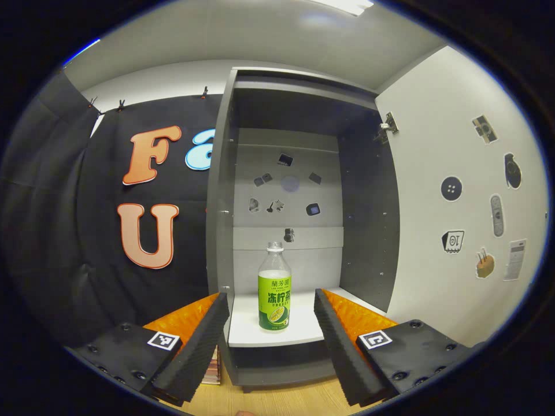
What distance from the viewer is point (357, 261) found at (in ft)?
1.546

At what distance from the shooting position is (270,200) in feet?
1.830

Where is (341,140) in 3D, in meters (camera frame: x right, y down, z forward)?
(0.226, -0.270, 0.582)

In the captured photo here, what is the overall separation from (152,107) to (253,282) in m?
1.147

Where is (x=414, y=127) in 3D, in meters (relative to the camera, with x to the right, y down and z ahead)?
(0.276, -0.183, 0.258)

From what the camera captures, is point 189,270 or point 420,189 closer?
point 420,189

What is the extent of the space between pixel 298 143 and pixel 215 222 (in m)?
0.481

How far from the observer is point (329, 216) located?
0.576 meters

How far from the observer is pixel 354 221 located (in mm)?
507

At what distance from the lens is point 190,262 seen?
0.651 m

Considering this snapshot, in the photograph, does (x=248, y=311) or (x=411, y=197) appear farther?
(x=248, y=311)

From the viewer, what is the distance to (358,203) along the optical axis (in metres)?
0.493

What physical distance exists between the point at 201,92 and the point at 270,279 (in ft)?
3.751

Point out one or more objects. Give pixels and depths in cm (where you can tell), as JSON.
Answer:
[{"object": "green label", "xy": [274, 288], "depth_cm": 29.1}, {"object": "open grey cabinet", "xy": [300, 115], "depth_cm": 47.1}, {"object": "pale grey cabinet door", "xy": [457, 190]}, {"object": "white shelf", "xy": [300, 323], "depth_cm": 32.3}, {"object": "wooden tabletop", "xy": [283, 401]}]

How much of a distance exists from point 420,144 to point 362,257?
35.3 centimetres

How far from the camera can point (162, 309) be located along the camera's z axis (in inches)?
23.66

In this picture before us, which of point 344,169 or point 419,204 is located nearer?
point 419,204

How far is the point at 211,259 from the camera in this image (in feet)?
0.791
